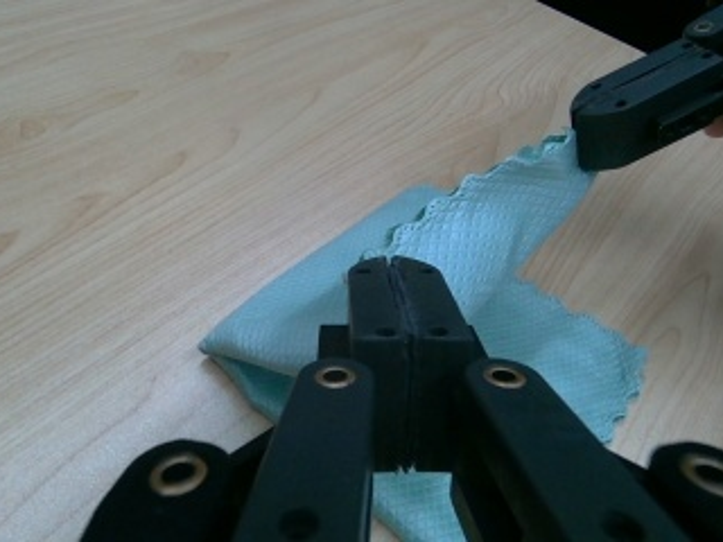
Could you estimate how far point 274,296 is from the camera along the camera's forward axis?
19.5cm

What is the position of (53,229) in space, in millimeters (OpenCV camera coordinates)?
(-128, -17, 198)

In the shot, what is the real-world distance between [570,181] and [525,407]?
0.376 feet

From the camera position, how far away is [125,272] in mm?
192

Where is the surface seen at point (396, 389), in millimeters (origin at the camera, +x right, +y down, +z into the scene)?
(6, 19, 80)

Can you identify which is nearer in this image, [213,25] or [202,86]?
[202,86]

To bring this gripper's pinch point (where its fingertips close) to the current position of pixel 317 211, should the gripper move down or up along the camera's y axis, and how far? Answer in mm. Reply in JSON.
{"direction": "up", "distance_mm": 36}

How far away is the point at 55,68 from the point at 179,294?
0.173m

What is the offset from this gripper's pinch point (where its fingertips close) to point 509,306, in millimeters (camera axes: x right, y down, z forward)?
(59, 8, 103)

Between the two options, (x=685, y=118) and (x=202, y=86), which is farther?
(x=202, y=86)

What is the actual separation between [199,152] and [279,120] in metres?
0.051

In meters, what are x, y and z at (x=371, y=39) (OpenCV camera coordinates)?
(0.007, -0.165, 0.349)

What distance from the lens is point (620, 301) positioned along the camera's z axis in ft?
0.767

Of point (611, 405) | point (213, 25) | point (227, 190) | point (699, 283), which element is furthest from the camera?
point (213, 25)

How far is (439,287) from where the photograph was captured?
0.319 feet

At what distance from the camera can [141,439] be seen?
155 mm

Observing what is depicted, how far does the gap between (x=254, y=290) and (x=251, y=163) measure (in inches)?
3.08

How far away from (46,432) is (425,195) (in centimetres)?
19.0

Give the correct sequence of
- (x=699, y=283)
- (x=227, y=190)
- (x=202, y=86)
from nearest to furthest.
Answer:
1. (x=227, y=190)
2. (x=699, y=283)
3. (x=202, y=86)

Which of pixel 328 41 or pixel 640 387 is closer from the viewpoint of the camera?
pixel 640 387

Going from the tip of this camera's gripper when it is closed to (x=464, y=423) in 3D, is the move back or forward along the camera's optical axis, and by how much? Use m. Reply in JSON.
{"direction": "back", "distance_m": 0.041}

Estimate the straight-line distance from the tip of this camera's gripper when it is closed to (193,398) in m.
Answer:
0.089

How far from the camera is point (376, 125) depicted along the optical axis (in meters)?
0.286

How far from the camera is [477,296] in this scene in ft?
0.450

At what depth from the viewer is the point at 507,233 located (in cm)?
14.2

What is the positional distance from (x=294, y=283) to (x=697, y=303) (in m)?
0.195

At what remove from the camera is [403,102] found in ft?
1.001
